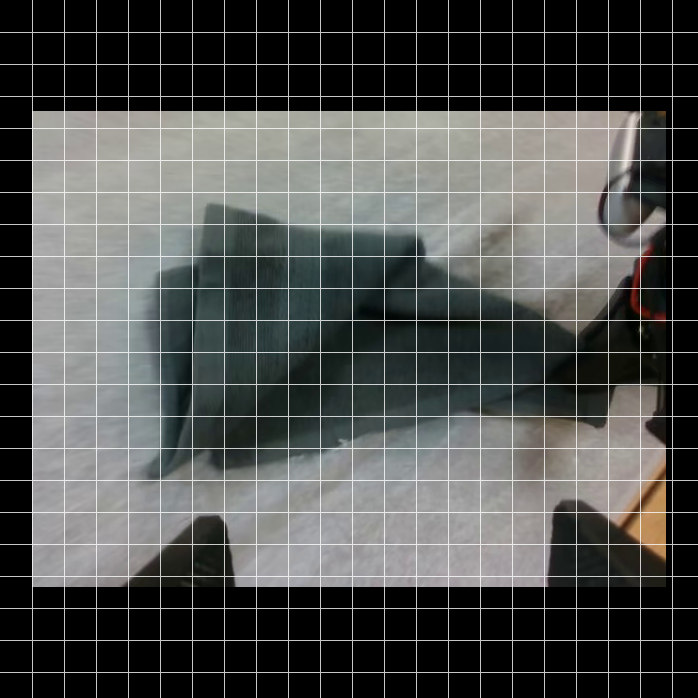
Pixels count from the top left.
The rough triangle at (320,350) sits 0.351 m from the camera.
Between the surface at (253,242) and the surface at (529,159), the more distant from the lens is the surface at (529,159).
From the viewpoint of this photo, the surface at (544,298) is 0.413 m away.
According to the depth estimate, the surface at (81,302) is 0.319 m from the camera.
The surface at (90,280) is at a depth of 0.325 m.
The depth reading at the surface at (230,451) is 0.315 m.
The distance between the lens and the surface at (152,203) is 0.353 m.
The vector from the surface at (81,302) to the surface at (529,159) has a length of 0.332 m.
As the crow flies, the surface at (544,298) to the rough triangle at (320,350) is 0.165 m.
